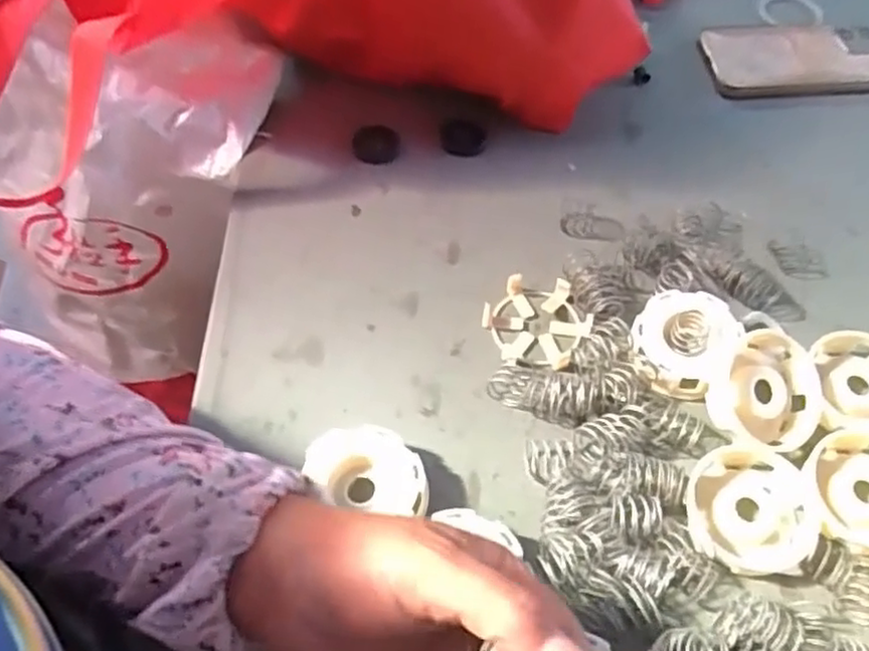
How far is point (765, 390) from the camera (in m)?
0.387
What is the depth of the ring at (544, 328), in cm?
43.1
